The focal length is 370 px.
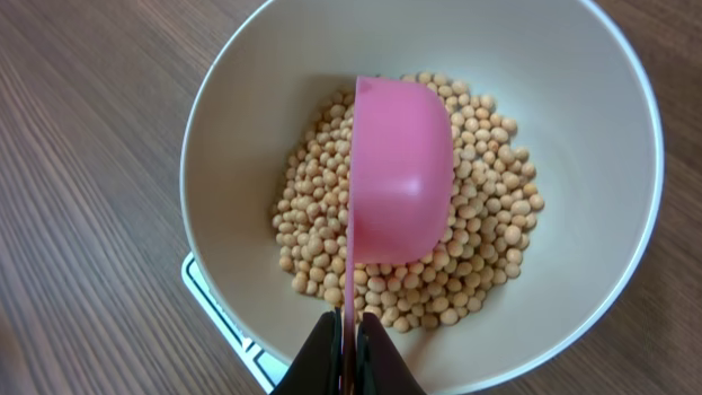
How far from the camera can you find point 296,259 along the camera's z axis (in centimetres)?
17.5

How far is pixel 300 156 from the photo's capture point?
0.639 ft

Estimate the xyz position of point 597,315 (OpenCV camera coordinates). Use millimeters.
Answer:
(70, 34, 104)

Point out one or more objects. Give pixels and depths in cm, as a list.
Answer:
- beans [489, 219]: 16.3 cm
- bowl [252, 106]: 17.4 cm
- pink scoop [399, 174]: 11.1 cm

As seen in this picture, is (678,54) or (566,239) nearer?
(566,239)

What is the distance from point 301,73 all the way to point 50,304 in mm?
262

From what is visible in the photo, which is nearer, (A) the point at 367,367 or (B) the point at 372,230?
(A) the point at 367,367

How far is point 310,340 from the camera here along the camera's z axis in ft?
0.250

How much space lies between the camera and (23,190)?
303 millimetres

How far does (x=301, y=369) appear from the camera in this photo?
6.4 cm

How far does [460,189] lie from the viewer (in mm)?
170

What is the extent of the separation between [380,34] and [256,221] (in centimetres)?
11.0

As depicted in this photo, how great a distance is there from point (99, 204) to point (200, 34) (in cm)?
15.7

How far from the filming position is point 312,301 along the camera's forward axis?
167mm

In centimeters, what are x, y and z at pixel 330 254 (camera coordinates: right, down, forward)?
(-0.9, 2.7, 17.2)

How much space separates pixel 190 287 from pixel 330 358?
19.3cm

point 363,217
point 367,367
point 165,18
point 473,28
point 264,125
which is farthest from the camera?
point 165,18

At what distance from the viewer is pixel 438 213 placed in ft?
0.382
